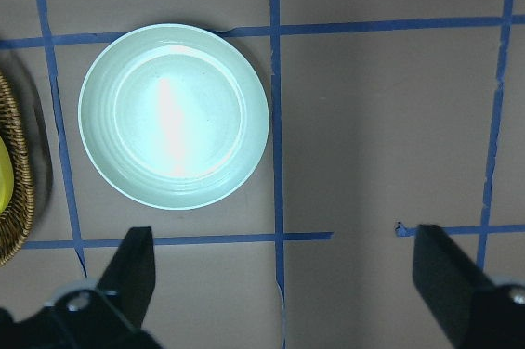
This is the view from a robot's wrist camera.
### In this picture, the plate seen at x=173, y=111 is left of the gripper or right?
left

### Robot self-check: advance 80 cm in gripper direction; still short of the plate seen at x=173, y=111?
no

